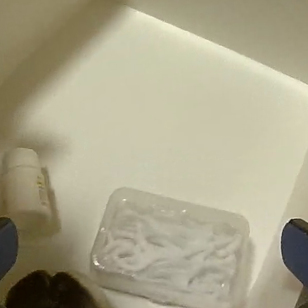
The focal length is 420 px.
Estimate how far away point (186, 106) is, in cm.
33.0
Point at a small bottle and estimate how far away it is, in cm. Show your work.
Position in the image: (26, 183)
Edge pixels: (17, 148), (33, 236)
Apparent size = √((33 - 17)² + (236 - 148)²) = 89 px
Physical size ≈ 5.7 cm
Distance = focal length × physical size / apparent size = 420 × 5.7 / 89 = 26.9 cm
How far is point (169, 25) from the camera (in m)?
0.387
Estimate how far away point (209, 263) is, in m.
0.227
